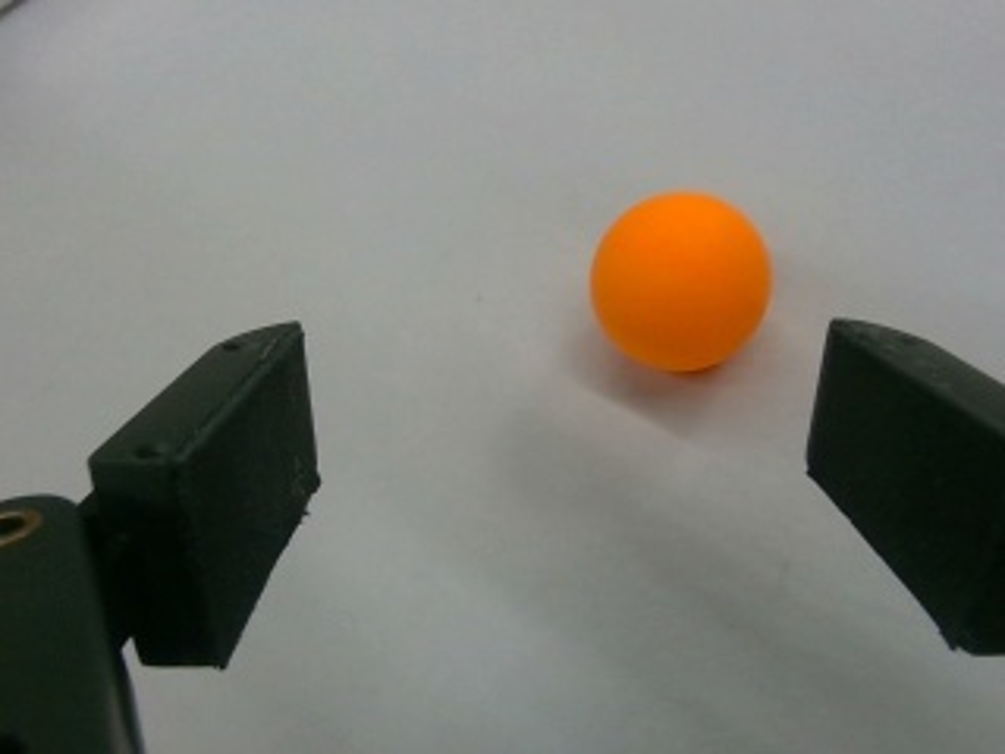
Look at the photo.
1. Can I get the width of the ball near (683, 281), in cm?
3.9 centimeters
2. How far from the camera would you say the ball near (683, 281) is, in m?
0.145 meters
